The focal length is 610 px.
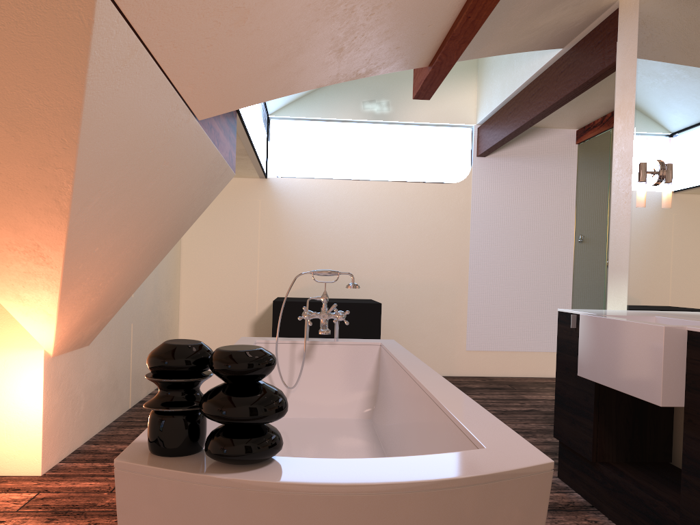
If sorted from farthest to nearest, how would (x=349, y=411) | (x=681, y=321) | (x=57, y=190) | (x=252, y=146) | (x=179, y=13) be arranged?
(x=252, y=146) > (x=349, y=411) > (x=681, y=321) > (x=57, y=190) > (x=179, y=13)

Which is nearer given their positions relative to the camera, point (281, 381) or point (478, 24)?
point (478, 24)

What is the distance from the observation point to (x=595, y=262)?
5.64 meters

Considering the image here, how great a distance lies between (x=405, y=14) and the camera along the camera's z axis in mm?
2259

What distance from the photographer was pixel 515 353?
240 inches

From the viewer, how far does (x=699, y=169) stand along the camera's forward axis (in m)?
2.53

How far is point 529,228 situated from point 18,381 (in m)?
4.77

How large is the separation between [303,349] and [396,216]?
320cm

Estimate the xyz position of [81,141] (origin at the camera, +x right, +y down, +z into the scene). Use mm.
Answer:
(-711, -386, 1605)

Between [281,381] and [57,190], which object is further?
[281,381]

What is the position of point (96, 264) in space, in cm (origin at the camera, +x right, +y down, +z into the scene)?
(-103, -9, 246)

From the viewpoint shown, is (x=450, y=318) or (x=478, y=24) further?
(x=450, y=318)

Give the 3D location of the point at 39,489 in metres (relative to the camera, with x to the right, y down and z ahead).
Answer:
(-1.39, 0.91, 2.72)

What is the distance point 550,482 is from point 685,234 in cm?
190

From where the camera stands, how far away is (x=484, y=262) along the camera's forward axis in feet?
19.8

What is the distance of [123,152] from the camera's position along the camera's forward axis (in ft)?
6.20

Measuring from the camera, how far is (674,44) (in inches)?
109

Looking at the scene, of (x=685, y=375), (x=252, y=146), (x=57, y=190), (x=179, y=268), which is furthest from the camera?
(x=179, y=268)

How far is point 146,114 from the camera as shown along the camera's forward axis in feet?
6.02

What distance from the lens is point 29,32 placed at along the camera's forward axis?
130 cm

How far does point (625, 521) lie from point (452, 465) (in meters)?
1.73

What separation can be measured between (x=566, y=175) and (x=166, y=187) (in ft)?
15.4

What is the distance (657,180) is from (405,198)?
3326mm
